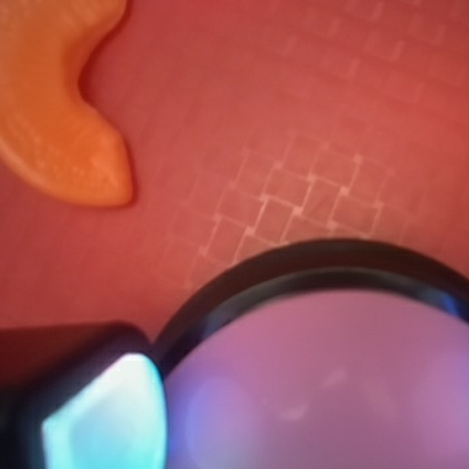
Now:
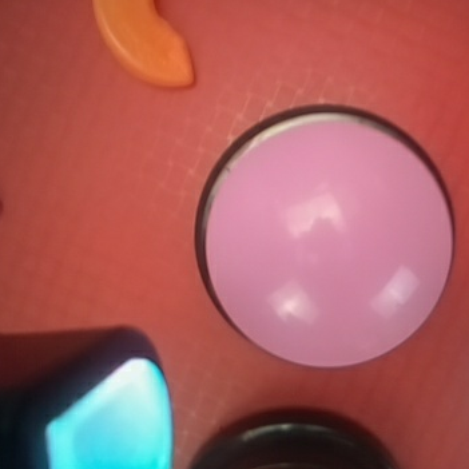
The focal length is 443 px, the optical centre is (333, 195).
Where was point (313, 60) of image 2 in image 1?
[317, 162]
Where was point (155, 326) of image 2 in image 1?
out of view
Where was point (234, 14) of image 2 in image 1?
[198, 95]
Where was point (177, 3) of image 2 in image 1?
[113, 81]
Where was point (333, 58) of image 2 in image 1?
[348, 158]
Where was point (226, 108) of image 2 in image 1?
[182, 240]
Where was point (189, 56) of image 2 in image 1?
[125, 161]
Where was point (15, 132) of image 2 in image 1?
out of view
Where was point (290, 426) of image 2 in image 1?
out of view
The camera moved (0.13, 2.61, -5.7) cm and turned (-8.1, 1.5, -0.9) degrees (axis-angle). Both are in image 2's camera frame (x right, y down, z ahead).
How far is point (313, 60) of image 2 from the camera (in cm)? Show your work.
Match in image 1: (317, 162)
Lens distortion: small
Without the rotation = (317, 162) rotated by (8.1, -1.5, 0.9) degrees = (306, 97)
Shift in y = 97 - 60 = 37 px
Pixels from centre = 97 - 195 = -98 px
Depth = (focal length × move down - pixels from centre × move ahead) / shift = (443 × 2.61 - (-98) × (-5.7)) / 37 = (1156.23 - 558.6) / 37 = 597.63 / 37 = 16.2 cm
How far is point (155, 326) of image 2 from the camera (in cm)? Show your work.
Match in image 1: out of view, so can't triangulate
Estimated depth ≈ 15.6 cm
